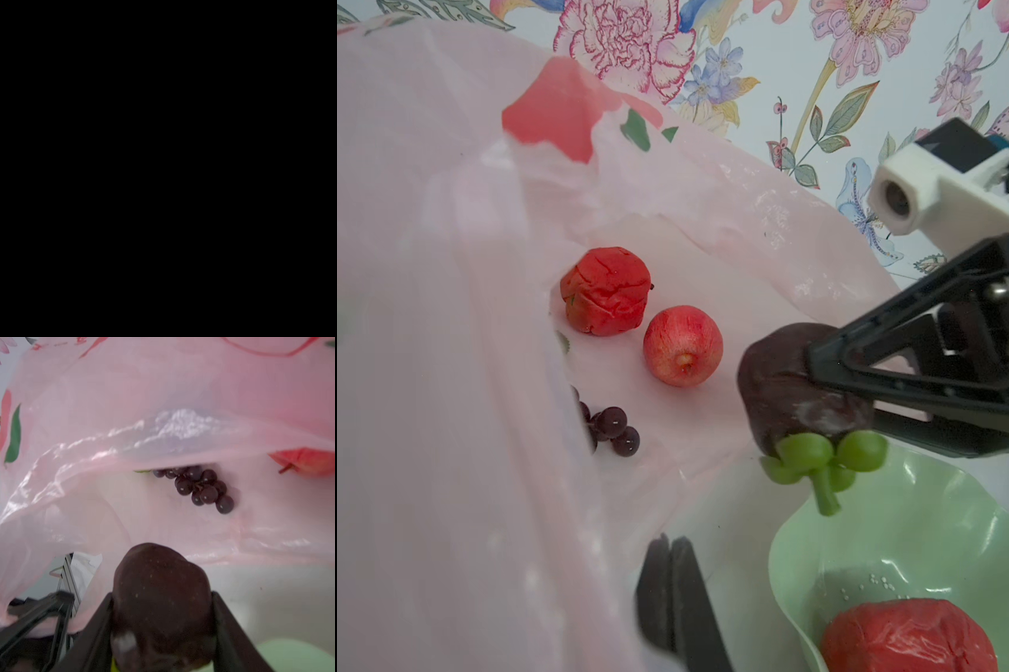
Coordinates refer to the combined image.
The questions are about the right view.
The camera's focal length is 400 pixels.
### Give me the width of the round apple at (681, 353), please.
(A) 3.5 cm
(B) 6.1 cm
(B)

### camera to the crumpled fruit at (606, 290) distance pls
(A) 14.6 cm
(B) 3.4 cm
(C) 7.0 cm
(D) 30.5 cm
(D)

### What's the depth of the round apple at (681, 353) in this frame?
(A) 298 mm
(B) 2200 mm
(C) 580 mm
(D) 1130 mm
(A)

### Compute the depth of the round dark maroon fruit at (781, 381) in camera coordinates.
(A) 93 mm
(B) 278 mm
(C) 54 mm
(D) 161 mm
(D)

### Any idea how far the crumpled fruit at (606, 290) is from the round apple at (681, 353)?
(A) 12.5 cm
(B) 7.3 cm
(B)

